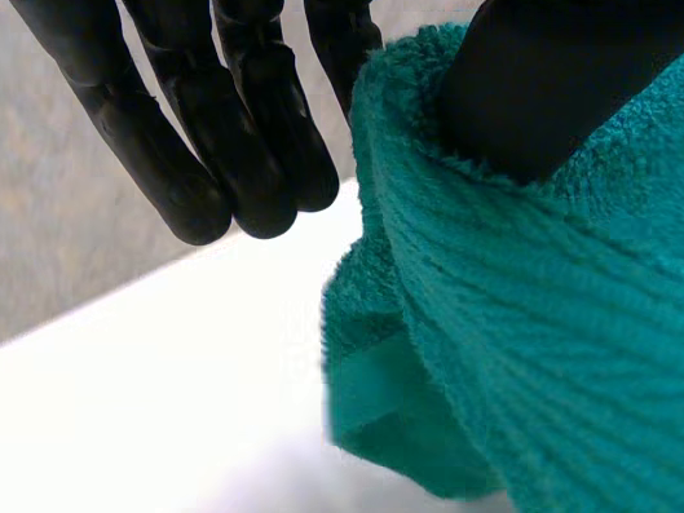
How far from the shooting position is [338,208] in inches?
24.39

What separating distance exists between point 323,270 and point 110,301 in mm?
266

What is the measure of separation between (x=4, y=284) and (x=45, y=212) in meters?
0.09

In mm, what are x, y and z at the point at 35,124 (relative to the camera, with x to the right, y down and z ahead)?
(-323, -139, 515)

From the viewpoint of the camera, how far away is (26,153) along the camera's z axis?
1.702 feet

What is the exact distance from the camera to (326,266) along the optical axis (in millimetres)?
490

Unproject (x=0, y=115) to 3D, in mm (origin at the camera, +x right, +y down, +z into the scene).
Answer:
(-351, -145, 500)

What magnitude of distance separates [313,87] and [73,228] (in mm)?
352

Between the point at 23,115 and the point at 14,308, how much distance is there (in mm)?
213

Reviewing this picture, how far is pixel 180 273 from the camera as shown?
23.12 inches

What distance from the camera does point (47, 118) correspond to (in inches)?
20.42

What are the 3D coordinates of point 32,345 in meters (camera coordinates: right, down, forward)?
(-0.326, 0.094, 0.521)

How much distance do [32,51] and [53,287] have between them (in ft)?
0.85

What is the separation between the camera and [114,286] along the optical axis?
0.61 meters

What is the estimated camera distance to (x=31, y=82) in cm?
50.4

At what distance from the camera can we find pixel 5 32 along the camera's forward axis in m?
0.48

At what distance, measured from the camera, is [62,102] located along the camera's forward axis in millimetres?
522

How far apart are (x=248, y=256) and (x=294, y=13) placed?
323mm
